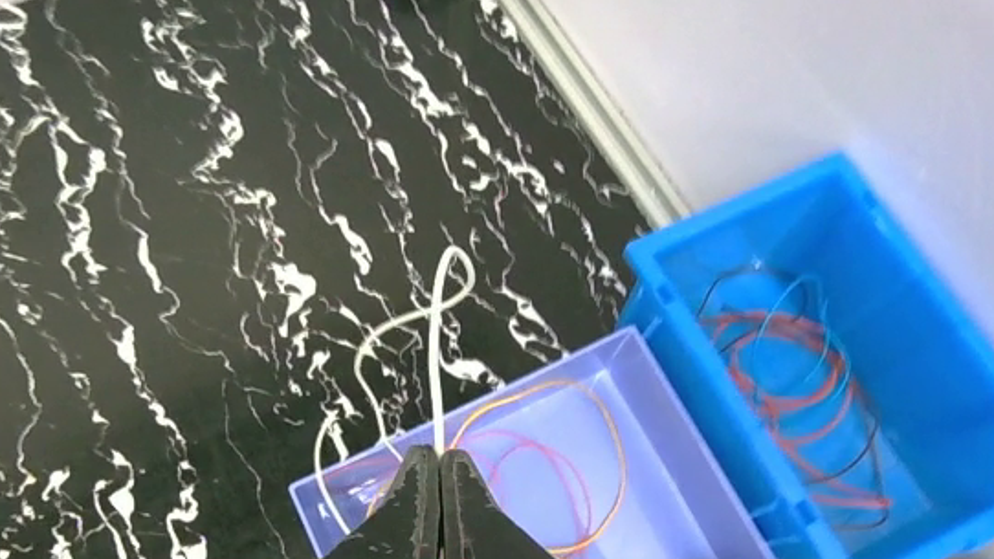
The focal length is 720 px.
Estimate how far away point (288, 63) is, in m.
0.59
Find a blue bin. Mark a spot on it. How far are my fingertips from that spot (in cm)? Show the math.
Where the fingertips would meet: pixel (440, 468), depth ~ 14.9 cm
Blue bin: pixel (949, 404), depth ~ 42.0 cm
Ahead = object depth - fingertip depth = 42.0 - 14.9 = 27.1 cm
Right of the fingertips ~ 29.8 cm
Down from the fingertips ~ -0.2 cm
Distance = sqrt(ahead**2 + right**2 + down**2) = sqrt(27.1**2 + 29.8**2 + (-0.2)**2) = 40.3 cm
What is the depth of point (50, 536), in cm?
46.1
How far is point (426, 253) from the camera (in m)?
0.53
